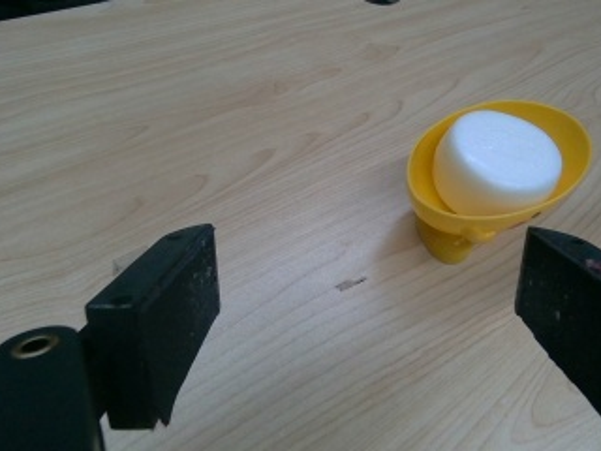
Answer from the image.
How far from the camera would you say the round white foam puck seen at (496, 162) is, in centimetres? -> 20.3 centimetres
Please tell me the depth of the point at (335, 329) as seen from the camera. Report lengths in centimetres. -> 21.8 centimetres
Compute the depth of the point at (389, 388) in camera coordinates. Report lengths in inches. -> 7.9 inches
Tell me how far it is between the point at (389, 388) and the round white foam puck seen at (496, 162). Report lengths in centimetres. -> 12.7 centimetres
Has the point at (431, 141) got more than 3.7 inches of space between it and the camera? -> yes
